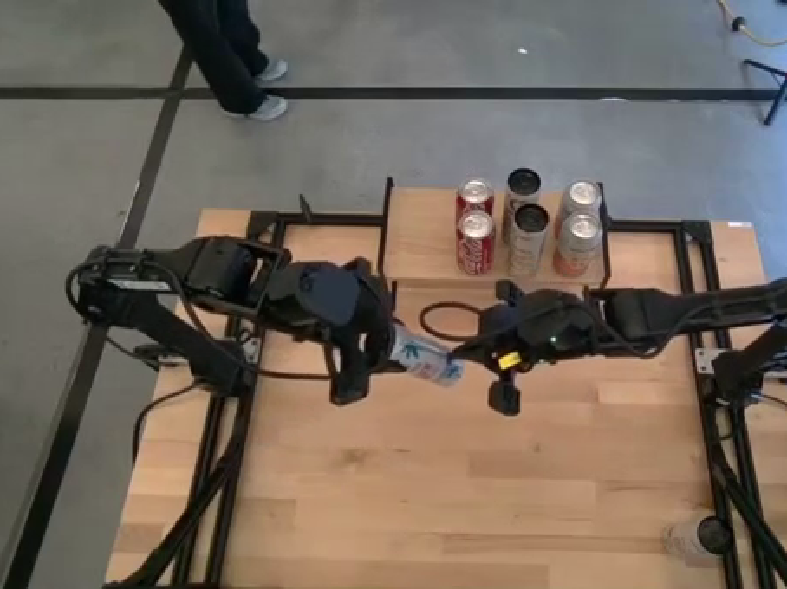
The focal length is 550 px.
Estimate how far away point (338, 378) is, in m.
0.637
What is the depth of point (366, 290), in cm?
61.9
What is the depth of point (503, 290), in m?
0.746
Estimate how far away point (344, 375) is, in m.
0.632
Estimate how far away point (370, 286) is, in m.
0.619
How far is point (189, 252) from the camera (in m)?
0.564
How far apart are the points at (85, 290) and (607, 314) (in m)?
0.612
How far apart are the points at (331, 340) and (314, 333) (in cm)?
2.5
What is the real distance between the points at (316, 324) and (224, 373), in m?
0.385
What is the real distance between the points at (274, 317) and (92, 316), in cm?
26.8
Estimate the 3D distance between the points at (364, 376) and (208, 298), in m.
0.182
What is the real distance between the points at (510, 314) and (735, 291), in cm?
26.5
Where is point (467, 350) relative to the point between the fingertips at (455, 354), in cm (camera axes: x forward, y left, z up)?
-2.2, -1.7, 0.6
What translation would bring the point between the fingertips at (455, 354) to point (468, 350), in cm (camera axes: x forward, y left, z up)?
-2.4, -2.0, 0.7
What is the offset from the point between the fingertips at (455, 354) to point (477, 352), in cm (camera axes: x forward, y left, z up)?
-3.7, -3.1, 0.5
